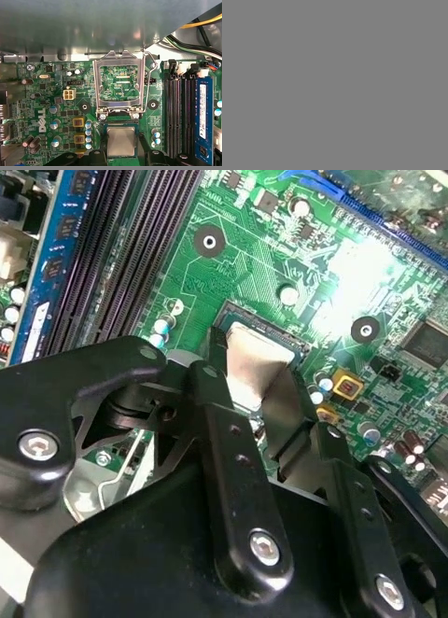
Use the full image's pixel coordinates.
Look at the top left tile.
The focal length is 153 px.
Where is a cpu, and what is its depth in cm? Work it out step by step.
Pixel: (122, 140)
Opposite edges: (121, 126), (122, 156)
Size in pixels = sqrt((122 - 121)^2 + (156 - 126)^2) = 30 px
Physical size: about 3.3 cm
Distance = focal length * physical size / size in pixels = 153 * 3.3 / 30 = 16.8 cm
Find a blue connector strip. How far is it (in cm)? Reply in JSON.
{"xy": [202, 116], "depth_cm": 15.1}
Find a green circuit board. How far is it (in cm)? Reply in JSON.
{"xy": [49, 113], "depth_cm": 16.4}
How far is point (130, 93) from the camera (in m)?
0.168
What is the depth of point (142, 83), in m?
0.151
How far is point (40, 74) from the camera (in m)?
0.162
